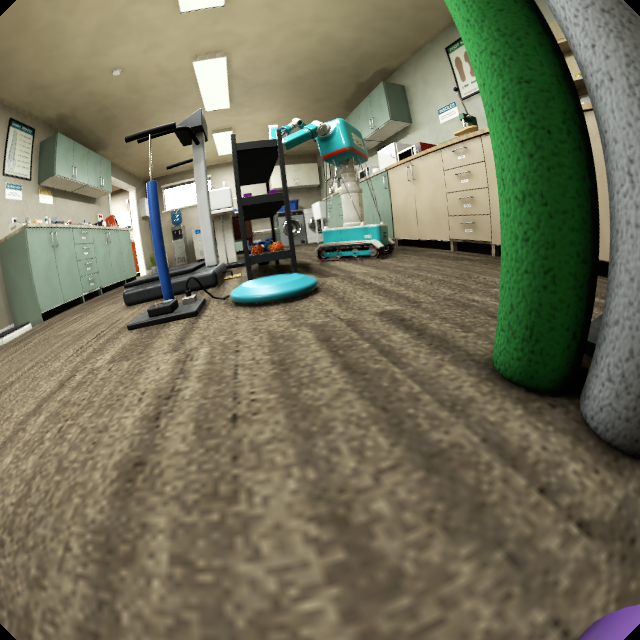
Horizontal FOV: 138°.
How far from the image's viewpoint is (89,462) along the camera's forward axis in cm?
21.1

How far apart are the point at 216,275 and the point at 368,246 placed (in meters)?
0.988

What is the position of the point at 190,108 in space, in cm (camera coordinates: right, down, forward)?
(-185.9, -303.7, 264.2)

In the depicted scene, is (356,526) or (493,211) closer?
(356,526)

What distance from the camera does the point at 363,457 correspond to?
9.18 inches

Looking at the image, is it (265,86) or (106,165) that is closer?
(265,86)

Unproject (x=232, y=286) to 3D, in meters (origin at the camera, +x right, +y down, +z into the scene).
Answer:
(-0.458, -0.175, 1.334)

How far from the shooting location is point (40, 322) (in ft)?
4.644

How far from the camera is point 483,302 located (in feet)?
2.081

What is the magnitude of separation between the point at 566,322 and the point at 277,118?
5.034 meters

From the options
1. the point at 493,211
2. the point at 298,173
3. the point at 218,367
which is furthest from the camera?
the point at 298,173

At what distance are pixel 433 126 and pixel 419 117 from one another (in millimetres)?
295

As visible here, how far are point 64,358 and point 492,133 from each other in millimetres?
1157

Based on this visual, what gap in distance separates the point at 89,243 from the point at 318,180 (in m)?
5.339

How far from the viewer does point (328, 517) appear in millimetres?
172

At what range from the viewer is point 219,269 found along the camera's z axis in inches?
60.53

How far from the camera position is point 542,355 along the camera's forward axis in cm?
24.5

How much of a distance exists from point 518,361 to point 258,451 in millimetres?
335

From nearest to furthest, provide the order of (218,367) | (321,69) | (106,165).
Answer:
(218,367) < (321,69) < (106,165)

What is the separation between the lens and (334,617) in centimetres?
9.0

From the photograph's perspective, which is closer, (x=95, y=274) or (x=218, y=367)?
(x=218, y=367)

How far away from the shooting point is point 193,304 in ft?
2.966

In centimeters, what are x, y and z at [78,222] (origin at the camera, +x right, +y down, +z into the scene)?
(-348.0, -140.5, 252.1)
